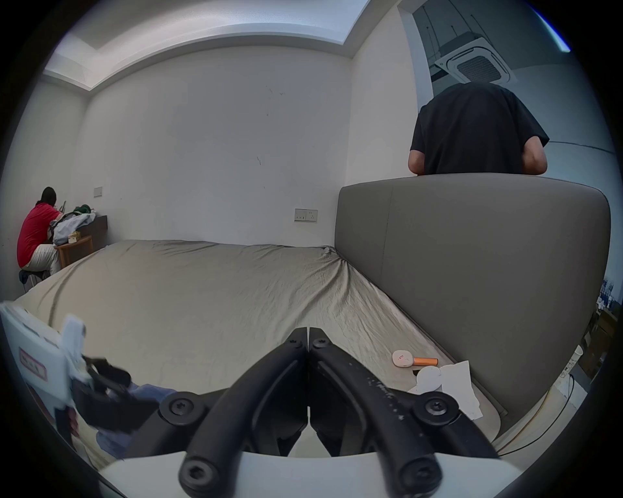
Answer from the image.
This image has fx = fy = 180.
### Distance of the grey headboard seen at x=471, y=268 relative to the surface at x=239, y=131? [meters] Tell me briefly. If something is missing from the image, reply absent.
Just about 1.564 m.

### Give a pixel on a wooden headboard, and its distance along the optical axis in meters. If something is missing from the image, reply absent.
absent

